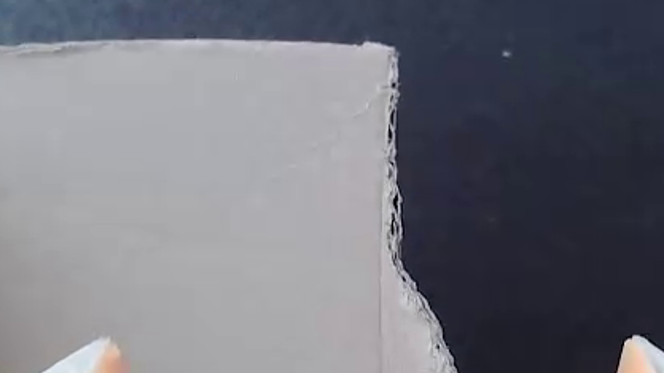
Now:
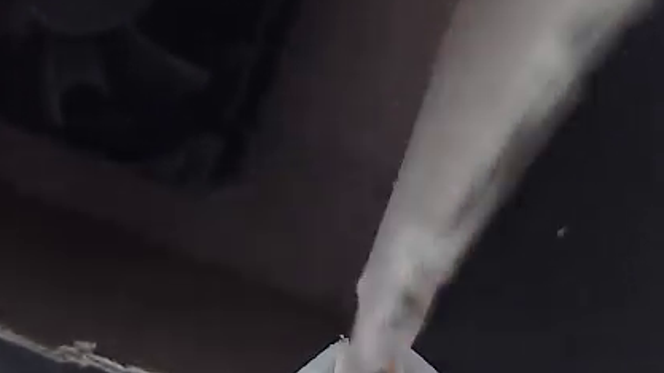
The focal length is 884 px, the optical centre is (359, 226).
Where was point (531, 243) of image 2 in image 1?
out of view
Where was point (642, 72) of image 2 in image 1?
out of view
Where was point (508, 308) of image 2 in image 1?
out of view
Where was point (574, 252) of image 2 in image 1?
out of view
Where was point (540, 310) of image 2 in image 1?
out of view
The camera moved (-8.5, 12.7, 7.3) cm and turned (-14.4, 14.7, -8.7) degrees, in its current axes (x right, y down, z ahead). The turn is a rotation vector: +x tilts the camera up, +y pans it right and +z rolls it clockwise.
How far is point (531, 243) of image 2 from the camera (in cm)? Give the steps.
Same point in image 1: out of view, so can't triangulate
Depth by eye ≈ 22.1 cm
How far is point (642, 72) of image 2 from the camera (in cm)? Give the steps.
Same point in image 1: out of view, so can't triangulate
Depth by eye ≈ 21.4 cm
